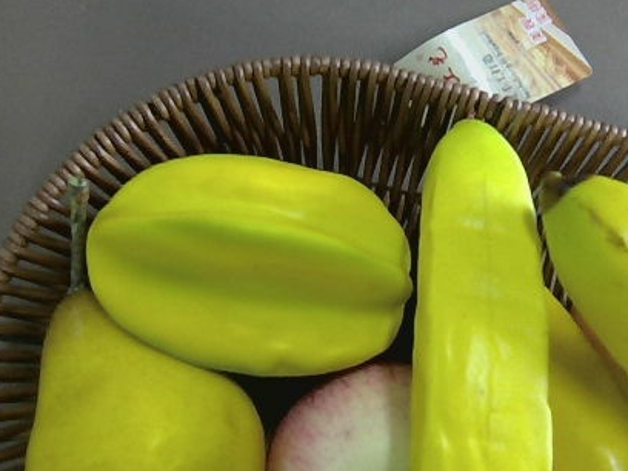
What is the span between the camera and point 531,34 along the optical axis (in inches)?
11.23

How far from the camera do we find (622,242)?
172 millimetres

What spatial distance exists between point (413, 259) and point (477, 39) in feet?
0.317

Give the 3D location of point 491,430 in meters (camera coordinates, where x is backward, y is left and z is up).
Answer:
(-0.166, -0.042, -0.046)

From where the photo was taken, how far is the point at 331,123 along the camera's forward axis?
255 millimetres

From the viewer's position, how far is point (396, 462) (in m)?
0.196

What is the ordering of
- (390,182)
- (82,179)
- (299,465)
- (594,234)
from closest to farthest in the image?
(594,234), (299,465), (82,179), (390,182)

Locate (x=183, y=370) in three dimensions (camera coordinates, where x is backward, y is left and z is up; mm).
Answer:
(-209, 38, -39)

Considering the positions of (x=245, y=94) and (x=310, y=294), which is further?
(x=245, y=94)

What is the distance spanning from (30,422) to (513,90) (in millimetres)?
213

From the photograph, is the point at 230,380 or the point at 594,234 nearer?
the point at 594,234

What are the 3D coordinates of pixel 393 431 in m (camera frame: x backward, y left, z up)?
(-0.198, -0.022, -0.055)

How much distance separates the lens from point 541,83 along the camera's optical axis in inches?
10.98

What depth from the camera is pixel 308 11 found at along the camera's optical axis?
287 mm

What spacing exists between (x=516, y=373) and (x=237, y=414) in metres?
0.083

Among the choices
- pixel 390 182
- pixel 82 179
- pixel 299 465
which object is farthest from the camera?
pixel 390 182

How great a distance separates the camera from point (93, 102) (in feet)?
0.923

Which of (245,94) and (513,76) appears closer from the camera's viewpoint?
(245,94)

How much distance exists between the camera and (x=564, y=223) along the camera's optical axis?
18.4 cm

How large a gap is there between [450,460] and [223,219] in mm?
93

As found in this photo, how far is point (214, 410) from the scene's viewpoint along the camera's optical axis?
0.205 metres

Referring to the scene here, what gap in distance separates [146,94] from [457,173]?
0.443 ft

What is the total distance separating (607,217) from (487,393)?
0.176 ft
